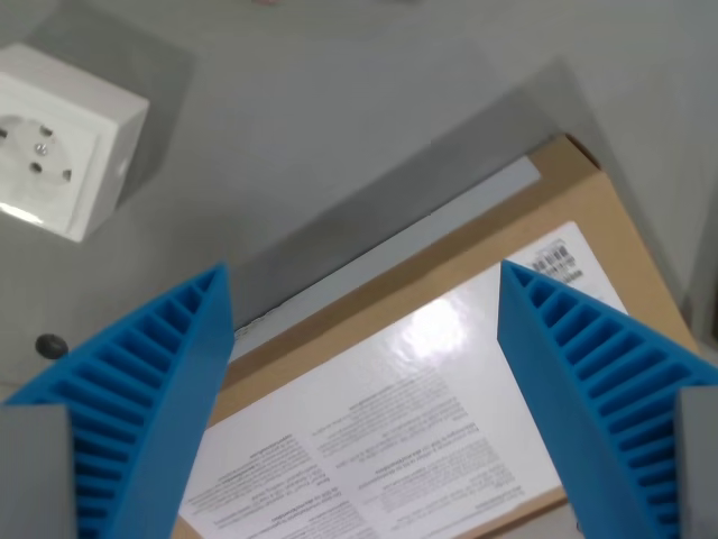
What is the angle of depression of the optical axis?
65°
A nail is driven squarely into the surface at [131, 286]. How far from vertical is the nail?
0°
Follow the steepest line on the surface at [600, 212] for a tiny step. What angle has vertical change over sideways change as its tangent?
4°
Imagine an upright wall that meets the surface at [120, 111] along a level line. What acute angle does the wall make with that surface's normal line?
90°
